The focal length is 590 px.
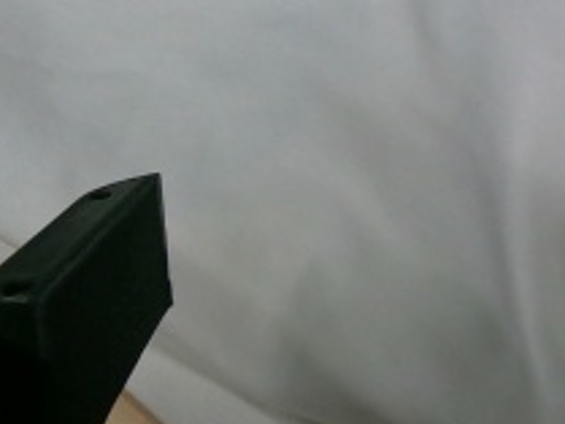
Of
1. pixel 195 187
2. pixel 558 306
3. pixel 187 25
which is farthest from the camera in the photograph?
pixel 187 25

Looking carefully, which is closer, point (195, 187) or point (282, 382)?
point (282, 382)

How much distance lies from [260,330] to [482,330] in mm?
51

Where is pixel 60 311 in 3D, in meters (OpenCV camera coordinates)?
(-0.025, 0.011, 0.070)

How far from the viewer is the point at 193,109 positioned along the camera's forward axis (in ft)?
0.544

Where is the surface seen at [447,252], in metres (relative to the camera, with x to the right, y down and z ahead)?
(0.041, 0.010, 0.142)

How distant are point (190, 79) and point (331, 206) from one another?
2.26 inches

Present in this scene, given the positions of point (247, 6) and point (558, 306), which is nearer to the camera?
point (558, 306)

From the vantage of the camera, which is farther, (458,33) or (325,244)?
(458,33)

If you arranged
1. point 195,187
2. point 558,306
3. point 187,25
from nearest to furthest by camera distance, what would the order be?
1. point 558,306
2. point 195,187
3. point 187,25

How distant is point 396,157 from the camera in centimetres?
15.4

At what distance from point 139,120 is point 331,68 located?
0.056 meters

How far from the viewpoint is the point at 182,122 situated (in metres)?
0.164

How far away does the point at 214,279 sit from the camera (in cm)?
14.4

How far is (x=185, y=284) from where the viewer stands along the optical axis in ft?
0.473

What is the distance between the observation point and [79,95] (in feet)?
0.568

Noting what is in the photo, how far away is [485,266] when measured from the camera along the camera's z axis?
13.9 cm

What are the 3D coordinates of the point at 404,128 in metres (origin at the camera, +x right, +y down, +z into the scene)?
(0.034, -0.023, 0.158)

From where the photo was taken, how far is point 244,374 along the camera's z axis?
0.134 metres

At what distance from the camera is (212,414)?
0.433 feet

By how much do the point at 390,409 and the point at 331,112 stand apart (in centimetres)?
7.9

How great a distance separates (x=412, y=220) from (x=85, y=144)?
0.091m
